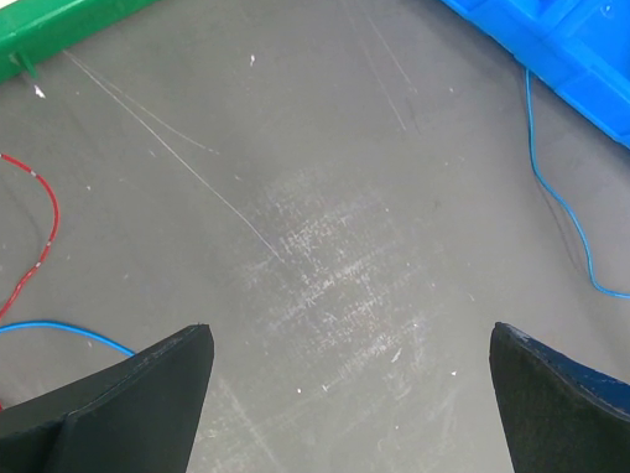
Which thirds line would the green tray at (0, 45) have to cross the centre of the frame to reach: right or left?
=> right
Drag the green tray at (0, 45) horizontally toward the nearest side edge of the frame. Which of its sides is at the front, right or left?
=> left
